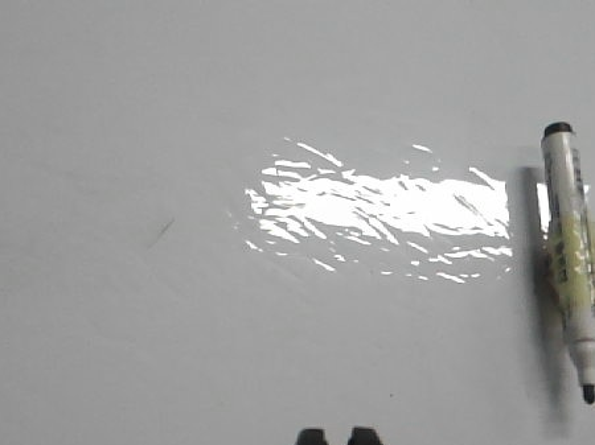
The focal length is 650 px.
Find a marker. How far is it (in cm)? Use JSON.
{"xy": [579, 273], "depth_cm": 27.0}
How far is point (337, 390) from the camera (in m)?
0.275
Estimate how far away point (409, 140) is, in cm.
32.4
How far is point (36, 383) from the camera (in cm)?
25.7
